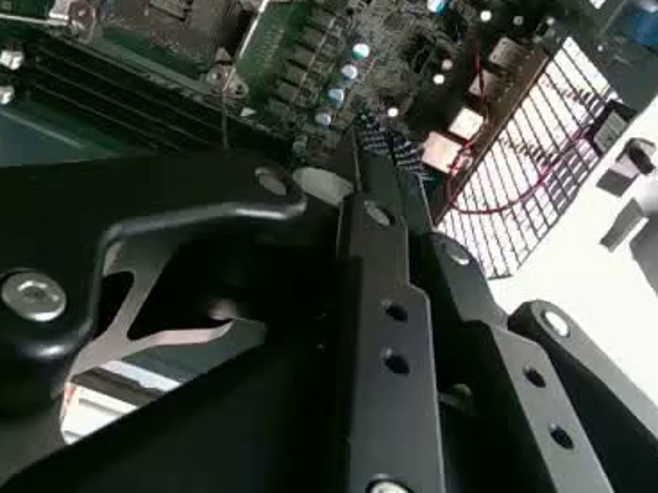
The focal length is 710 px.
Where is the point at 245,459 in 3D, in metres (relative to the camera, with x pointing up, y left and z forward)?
(-0.021, 0.008, 0.071)

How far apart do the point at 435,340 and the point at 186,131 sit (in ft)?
0.94

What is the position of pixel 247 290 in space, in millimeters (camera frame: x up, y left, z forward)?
(-7, 13, 111)

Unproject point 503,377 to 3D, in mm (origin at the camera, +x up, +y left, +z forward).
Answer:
(-17, -22, 92)

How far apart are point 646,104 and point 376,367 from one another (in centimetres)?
16.0

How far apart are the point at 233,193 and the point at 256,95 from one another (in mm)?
266

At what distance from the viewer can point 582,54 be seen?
283 millimetres

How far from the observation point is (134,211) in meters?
0.09

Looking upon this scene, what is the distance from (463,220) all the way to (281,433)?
0.844 ft

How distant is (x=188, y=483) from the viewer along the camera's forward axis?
0.07 meters

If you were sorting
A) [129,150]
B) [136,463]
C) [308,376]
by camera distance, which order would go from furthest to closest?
[129,150] > [308,376] > [136,463]

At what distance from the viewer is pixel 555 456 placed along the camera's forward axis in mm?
80

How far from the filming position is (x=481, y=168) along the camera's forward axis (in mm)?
332

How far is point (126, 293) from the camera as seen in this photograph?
95 mm

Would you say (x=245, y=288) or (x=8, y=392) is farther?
(x=245, y=288)

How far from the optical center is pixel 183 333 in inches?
4.17

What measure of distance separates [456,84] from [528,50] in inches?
1.47

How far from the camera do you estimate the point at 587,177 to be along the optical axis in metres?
0.21

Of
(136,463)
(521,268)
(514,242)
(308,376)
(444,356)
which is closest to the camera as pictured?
(136,463)

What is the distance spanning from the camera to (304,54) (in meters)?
0.34

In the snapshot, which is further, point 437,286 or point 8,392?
point 437,286
